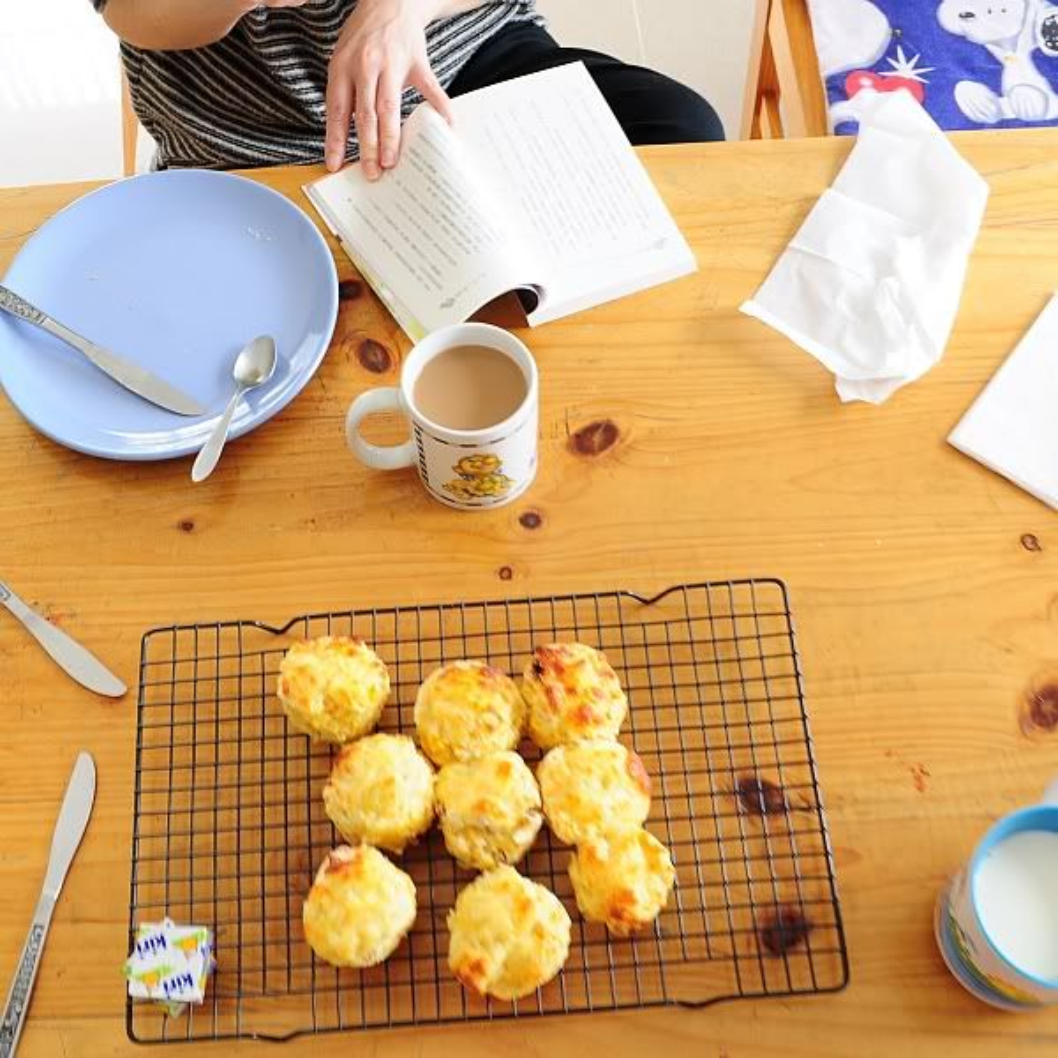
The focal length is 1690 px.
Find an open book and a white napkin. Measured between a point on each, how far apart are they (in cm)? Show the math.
Open book: at (506, 208), depth ≈ 122.4 cm
White napkin: at (880, 253), depth ≈ 120.3 cm
Offset across the image ≈ 26.9 cm
Depth offset = 122.4 − 120.3 = 2.1 cm
Distance = √(offset across the image² + depth offset²) = √(26.9² + 2.1²) = 27.0 cm
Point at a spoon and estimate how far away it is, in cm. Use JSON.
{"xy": [244, 381], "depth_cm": 115.1}
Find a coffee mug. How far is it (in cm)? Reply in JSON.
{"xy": [452, 447], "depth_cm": 105.0}
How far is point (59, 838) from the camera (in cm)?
102.4
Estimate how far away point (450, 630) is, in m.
1.081
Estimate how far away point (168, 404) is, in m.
1.146
